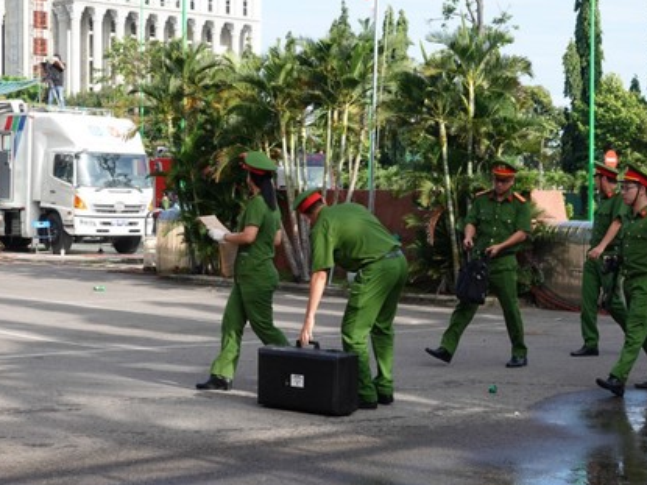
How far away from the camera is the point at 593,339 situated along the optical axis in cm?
1309

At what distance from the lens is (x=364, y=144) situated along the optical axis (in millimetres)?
22303

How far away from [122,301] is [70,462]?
11.7 meters

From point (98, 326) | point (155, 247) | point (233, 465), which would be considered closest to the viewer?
point (233, 465)

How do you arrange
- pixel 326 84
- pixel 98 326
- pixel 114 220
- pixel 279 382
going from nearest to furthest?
pixel 279 382 < pixel 98 326 < pixel 326 84 < pixel 114 220

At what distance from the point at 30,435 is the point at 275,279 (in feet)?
8.54

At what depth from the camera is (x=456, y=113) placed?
18.7 meters

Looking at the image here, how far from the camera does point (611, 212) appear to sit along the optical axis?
1262 cm

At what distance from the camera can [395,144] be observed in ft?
69.7

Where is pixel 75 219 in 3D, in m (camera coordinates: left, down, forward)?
(6.15, -0.58, 32.79)

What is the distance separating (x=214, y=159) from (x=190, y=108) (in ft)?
4.18

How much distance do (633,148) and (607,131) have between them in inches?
85.1

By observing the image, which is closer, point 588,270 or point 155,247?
point 588,270

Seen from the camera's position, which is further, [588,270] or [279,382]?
[588,270]

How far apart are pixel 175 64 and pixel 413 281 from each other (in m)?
6.13

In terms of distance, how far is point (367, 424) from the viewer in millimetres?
9090

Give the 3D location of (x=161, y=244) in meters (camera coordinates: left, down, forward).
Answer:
(3.09, 0.03, 25.09)

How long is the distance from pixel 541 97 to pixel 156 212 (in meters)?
9.34

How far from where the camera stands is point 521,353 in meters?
12.2

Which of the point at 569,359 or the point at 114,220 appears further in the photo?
the point at 114,220

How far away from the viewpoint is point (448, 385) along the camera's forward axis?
36.1ft

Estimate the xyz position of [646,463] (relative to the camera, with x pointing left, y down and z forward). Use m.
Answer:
(-1.93, 1.33, 7.76)

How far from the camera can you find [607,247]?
12.6 metres
